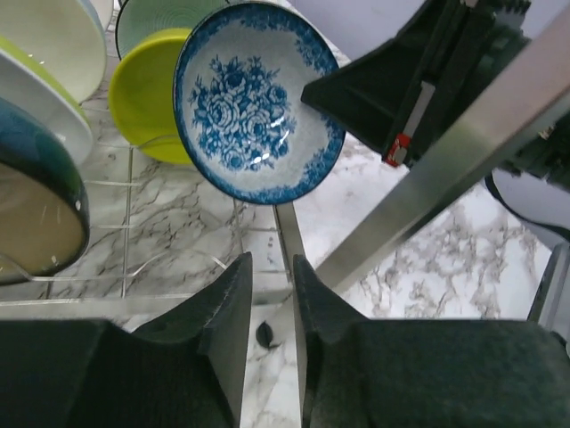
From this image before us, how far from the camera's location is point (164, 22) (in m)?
0.310

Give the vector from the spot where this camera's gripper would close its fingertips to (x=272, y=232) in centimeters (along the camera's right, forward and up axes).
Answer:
(-0.8, 20.2, 0.5)

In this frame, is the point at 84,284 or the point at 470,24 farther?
the point at 84,284

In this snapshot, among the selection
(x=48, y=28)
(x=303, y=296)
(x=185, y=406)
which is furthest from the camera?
(x=48, y=28)

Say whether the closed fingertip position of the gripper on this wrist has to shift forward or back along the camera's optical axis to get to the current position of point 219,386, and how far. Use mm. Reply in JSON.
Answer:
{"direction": "back", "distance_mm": 69}

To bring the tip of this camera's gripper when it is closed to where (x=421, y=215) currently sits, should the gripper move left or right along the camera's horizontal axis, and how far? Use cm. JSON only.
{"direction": "right", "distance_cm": 6.0}

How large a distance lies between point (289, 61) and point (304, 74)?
1.3 centimetres

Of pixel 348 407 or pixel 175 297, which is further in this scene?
pixel 175 297

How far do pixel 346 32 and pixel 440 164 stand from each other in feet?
1.953

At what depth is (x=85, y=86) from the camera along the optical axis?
0.906ft

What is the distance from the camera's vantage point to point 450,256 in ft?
1.432

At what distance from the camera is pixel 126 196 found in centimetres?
31.0

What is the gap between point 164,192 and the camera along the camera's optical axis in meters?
0.328

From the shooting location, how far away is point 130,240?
0.291 metres

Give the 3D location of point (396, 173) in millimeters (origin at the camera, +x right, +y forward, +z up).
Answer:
(152, 487, 63)

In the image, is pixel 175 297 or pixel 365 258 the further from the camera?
pixel 175 297

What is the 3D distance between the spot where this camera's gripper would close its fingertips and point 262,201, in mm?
75

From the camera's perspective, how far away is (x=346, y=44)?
63.2 cm

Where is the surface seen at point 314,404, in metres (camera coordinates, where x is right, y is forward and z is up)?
(0.005, 0.063, -0.034)

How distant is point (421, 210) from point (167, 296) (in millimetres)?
191

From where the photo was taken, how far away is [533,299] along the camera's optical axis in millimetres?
456

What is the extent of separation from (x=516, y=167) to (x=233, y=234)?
0.766 feet

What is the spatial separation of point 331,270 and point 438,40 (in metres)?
0.129

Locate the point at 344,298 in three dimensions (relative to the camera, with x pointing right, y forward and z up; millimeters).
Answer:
(55, 342, -78)

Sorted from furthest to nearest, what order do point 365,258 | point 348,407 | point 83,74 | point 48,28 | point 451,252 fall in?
point 451,252 > point 83,74 > point 48,28 > point 365,258 > point 348,407

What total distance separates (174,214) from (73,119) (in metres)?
0.122

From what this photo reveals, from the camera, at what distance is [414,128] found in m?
0.188
